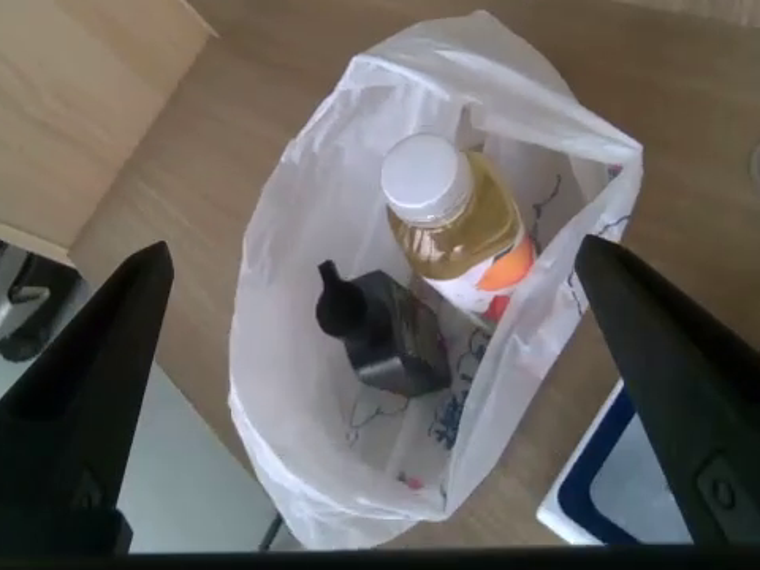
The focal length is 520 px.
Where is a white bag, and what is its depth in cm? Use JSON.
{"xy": [358, 434], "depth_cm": 38.8}
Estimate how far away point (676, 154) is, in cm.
34.8
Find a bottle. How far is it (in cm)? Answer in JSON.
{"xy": [453, 211], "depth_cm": 24.3}
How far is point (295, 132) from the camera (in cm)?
52.6
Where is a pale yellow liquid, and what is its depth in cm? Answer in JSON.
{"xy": [447, 247], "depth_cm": 26.0}
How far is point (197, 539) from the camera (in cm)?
131.9
